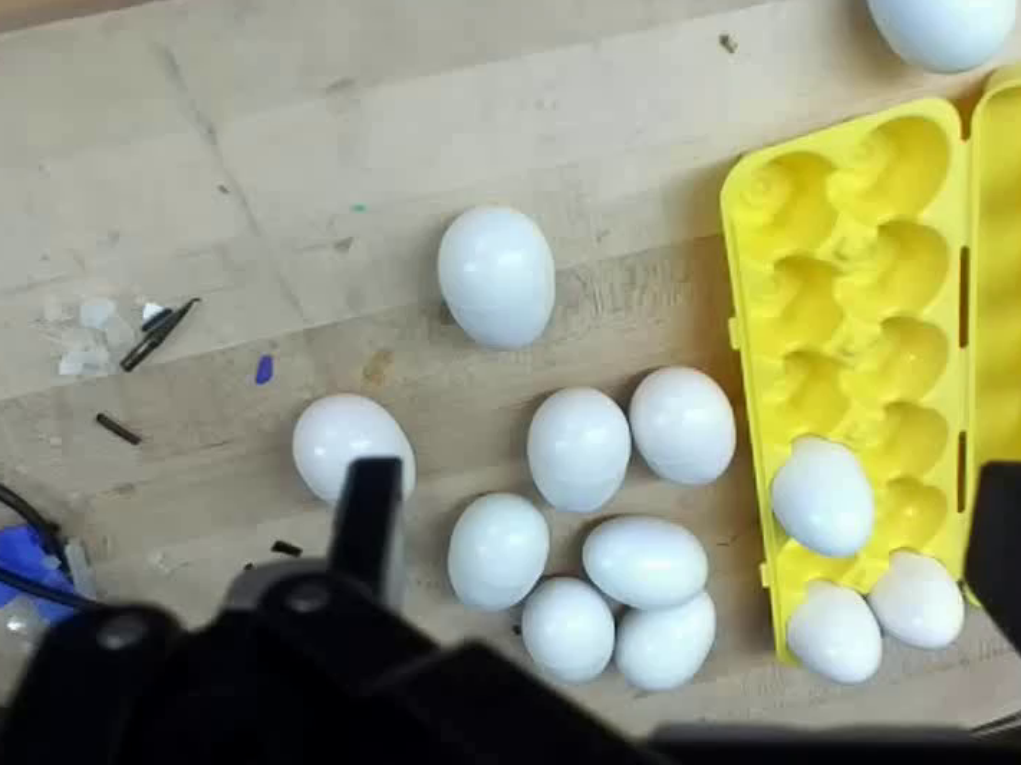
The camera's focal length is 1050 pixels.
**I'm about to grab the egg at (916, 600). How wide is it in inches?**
Best guess: 1.8 inches.

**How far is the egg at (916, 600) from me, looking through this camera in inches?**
20.8 inches from the camera.

